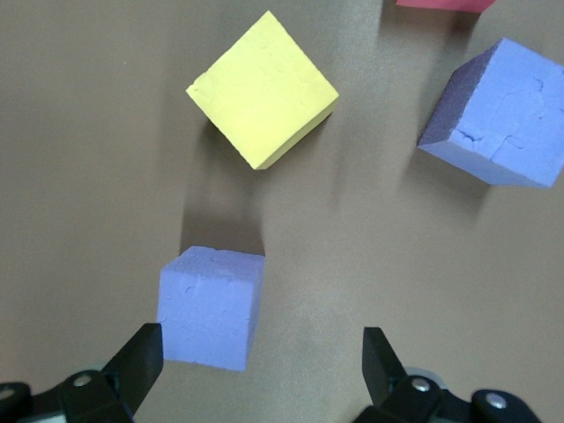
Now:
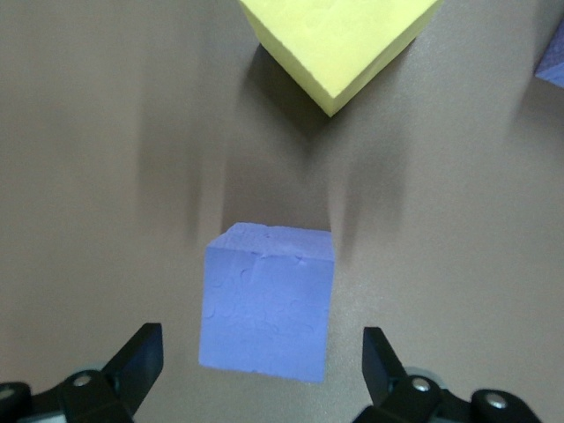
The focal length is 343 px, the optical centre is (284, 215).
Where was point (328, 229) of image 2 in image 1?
[262, 253]
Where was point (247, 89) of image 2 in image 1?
[202, 142]
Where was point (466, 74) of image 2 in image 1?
[368, 141]
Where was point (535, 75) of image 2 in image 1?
[417, 146]
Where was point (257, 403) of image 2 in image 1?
[205, 389]
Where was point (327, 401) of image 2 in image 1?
[260, 388]
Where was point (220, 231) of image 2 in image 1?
[178, 252]
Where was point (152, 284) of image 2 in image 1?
[122, 291]
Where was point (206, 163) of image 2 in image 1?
[168, 198]
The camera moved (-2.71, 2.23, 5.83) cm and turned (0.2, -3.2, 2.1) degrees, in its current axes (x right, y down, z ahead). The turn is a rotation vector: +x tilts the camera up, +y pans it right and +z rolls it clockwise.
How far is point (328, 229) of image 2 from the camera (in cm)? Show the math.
Match in image 1: (262, 253)
Lens distortion: small
With the camera's turn undone = (262, 253) rotated by (-0.2, 3.2, -2.1) degrees = (283, 255)
Parallax in x = 283 - 328 = -45 px
Pixels from centre = 283 - 284 = -1 px
Depth = (focal length * move right - pixels from centre * move ahead) / parallax = (343 * (-2.71) - (-1) * 5.83) / (-45) = (-929.53 - (-5.83)) / (-45) = -923.7 / (-45) = 20.5 cm
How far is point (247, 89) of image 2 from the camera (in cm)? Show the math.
Match in image 1: (202, 142)
Lens distortion: small
With the camera's turn undone = (202, 142) rotated by (-0.2, 3.2, -2.1) degrees = (220, 147)
Parallax in y = 147 - 89 = 58 px
Pixels from centre = 147 - 215 = -68 px
Depth = (focal length * move down - pixels from centre * move ahead) / parallax = (343 * 2.23 - (-68) * 5.83) / 58 = (764.89 - (-396.44)) / 58 = 1161.33 / 58 = 20.0 cm
